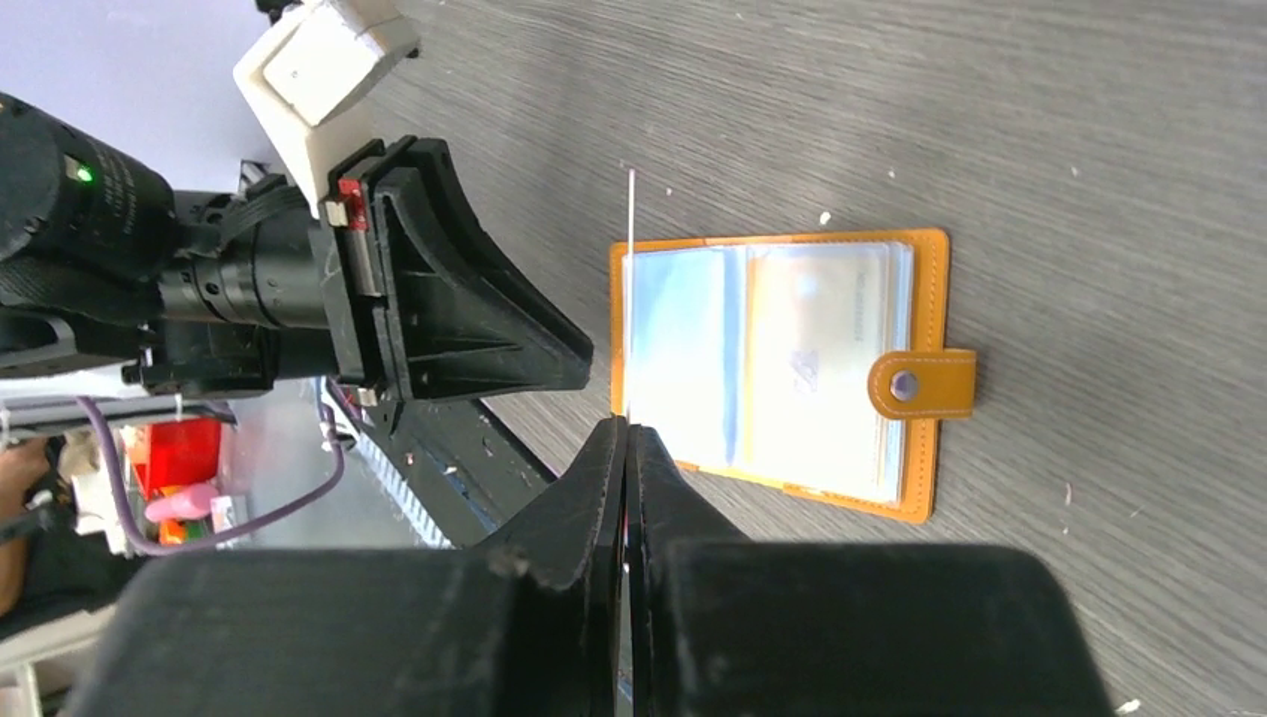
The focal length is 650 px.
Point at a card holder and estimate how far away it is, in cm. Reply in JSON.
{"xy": [916, 381], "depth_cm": 19.8}
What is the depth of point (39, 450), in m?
1.28
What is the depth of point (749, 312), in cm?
26.4
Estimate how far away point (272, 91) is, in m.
0.21
